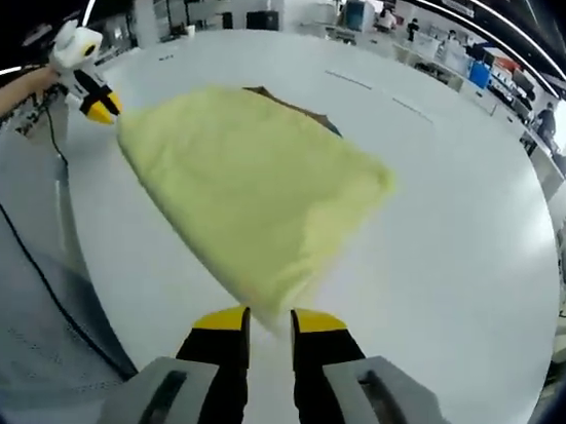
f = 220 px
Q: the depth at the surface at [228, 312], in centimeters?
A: The depth is 9.4 cm.
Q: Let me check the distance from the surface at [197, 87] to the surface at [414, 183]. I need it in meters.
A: ~0.417 m
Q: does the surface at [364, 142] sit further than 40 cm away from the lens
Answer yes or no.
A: no
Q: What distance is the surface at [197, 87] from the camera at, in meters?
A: The surface at [197, 87] sits about 0.365 m away.
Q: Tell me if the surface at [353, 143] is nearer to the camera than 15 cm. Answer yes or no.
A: no
